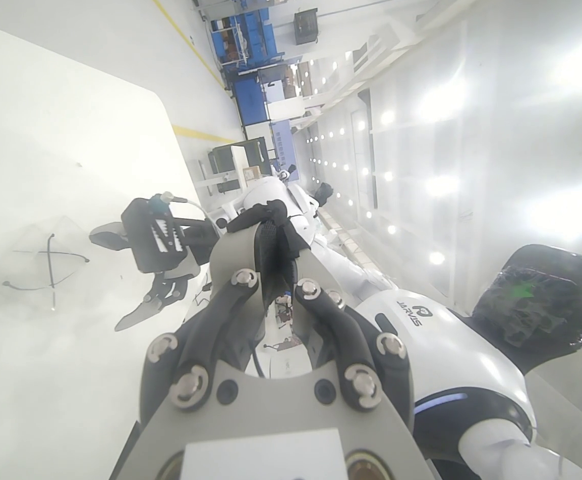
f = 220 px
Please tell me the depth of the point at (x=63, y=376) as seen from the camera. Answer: 29.1 cm
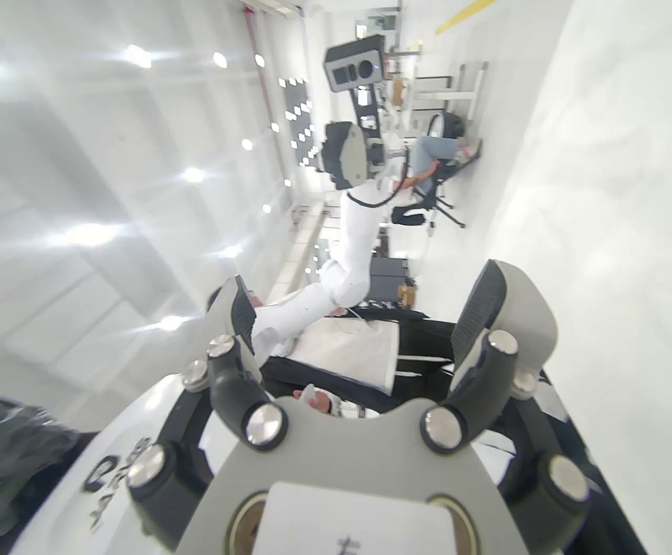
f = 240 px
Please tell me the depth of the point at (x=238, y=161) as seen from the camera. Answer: 545.3 cm
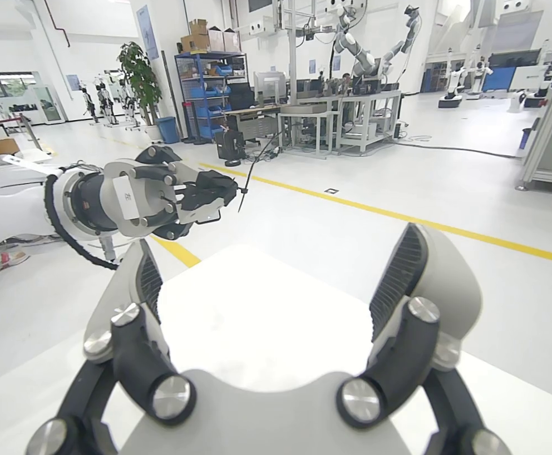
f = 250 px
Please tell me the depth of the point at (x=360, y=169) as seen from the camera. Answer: 326.3 cm
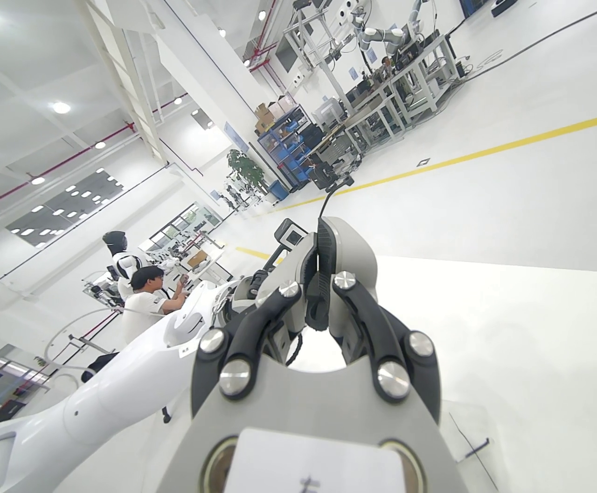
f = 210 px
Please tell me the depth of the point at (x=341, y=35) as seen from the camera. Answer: 376.0 cm
